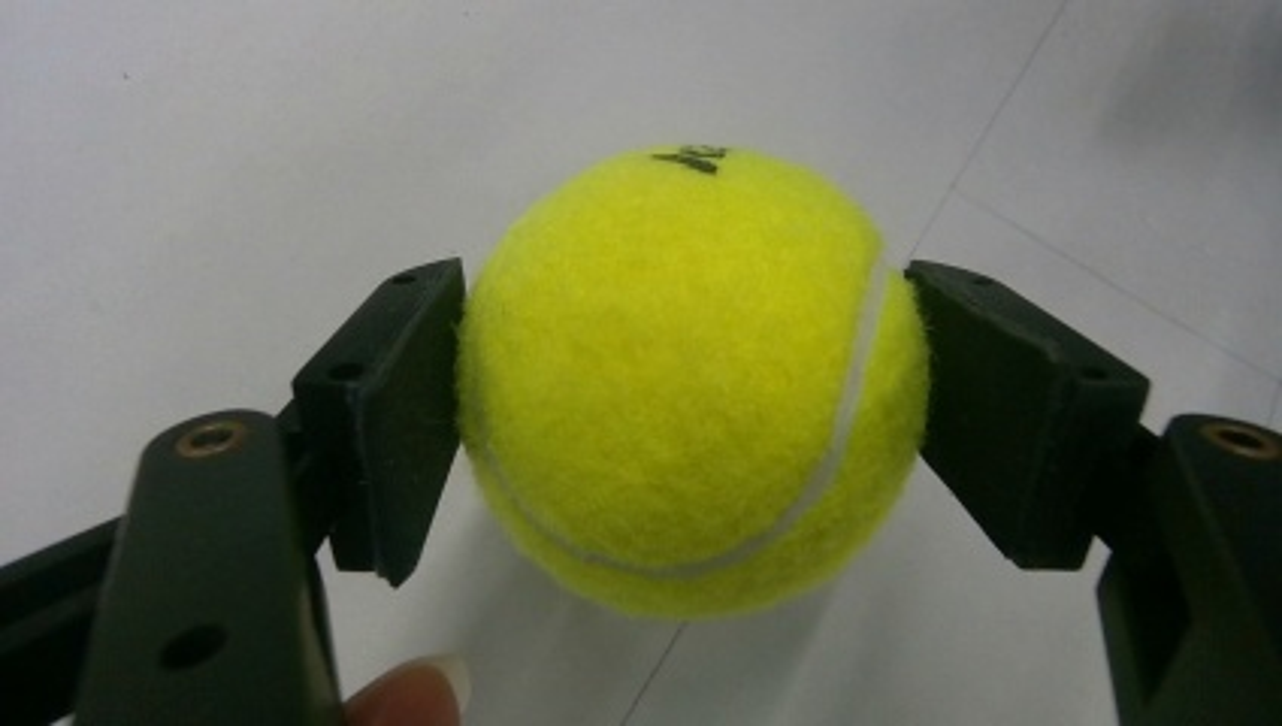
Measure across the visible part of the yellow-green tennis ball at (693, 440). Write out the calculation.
Physical size ≈ 5.2 cm
Opposite edges: (693, 149), (693, 615)
Size in pixels = 615 - 149 = 466 px
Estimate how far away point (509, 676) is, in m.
0.12
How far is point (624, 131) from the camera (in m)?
0.17
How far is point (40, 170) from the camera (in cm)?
15.0
